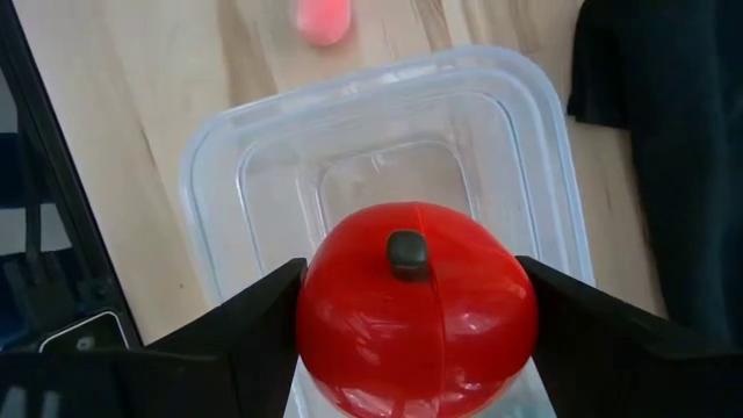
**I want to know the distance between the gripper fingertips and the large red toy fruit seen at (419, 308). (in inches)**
1.3

